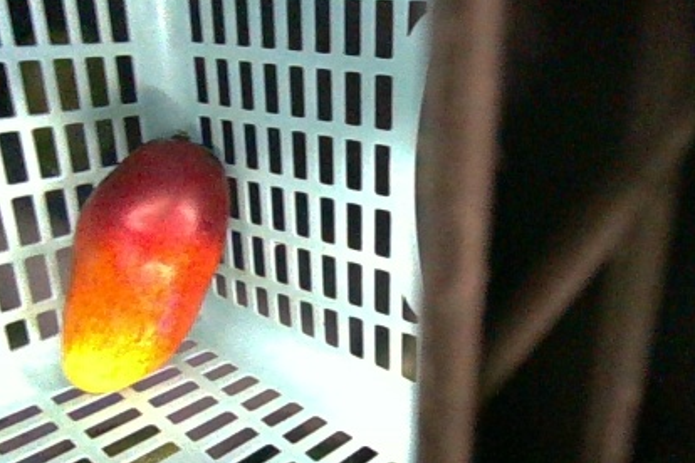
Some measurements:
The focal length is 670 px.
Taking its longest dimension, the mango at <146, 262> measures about four inches.
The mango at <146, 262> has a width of two inches.
